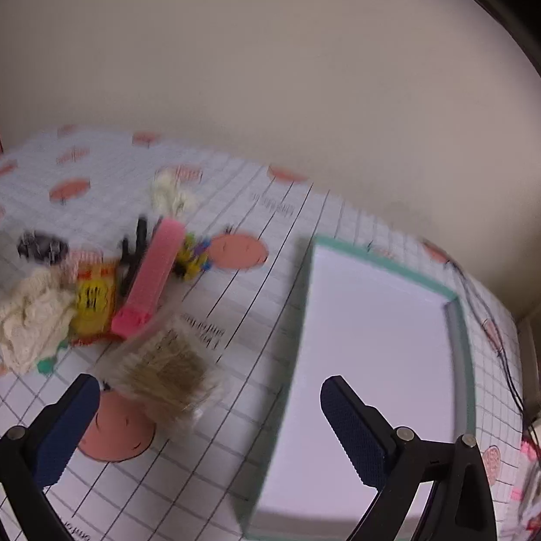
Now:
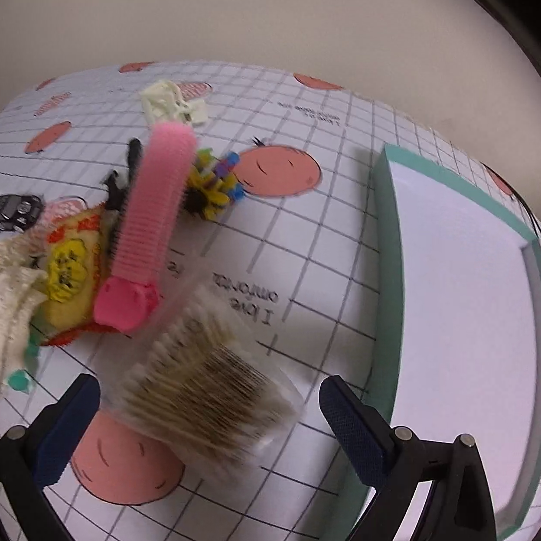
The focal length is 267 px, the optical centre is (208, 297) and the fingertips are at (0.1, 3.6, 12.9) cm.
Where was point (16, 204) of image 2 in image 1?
[48, 243]
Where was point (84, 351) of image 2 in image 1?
[97, 351]
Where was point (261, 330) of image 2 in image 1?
[211, 351]
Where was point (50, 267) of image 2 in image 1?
[80, 295]
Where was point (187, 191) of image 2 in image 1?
[176, 262]
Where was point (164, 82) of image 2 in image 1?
[168, 174]
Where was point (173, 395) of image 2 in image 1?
[153, 373]
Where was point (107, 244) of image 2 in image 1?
[120, 287]
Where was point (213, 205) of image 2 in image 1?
[190, 272]
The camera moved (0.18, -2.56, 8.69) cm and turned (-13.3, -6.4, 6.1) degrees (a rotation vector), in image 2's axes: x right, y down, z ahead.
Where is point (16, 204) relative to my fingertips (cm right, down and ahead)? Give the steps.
Match in image 1: (48, 243)
Lens distortion: too large to triangulate
Depth by eye ≈ 17.6 cm
Right of the camera ≈ -16.6 cm
Down from the camera ≈ -8.1 cm
From the fingertips = (right, down, depth) − fingertips = (-16.6, -8.1, 17.6) − (0.1, 3.6, 12.9) = (-16.7, -11.7, 4.7) cm
Would closing now pinch that exact spot? no
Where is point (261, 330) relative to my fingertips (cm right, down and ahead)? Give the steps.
Match in image 1: (211, 351)
Lens distortion: small
Corrected for the turn = (211, 351) rotated by (13.3, 6.4, -6.1) degrees = (243, 286)
Parallax in y = 286 − 330 = -44 px
Pixels from centre = 286 − 297 = -11 px
Depth = (focal length × move down − pixels from centre × move ahead) ÷ parallax = (267 × (-2.56) − (-11) × 8.69) ÷ (-44) = (-683.52 − (-95.59)) ÷ (-44) = -587.93 ÷ (-44) = 13.4 cm
Right of the camera = (x − centre x) × depth ÷ focal length = (261 − 208) × 13.4 ÷ 267 = 2.7 cm
Down from the camera = (y − centre y) × depth ÷ focal length = (330 − 297) × 13.4 ÷ 267 = 1.7 cm
From the fingertips = (right, down, depth) − fingertips = (2.7, 1.7, 13.4) − (0.1, 3.6, 12.9) = (2.6, -1.9, 0.5) cm
Would closing now pinch that exact spot? maybe
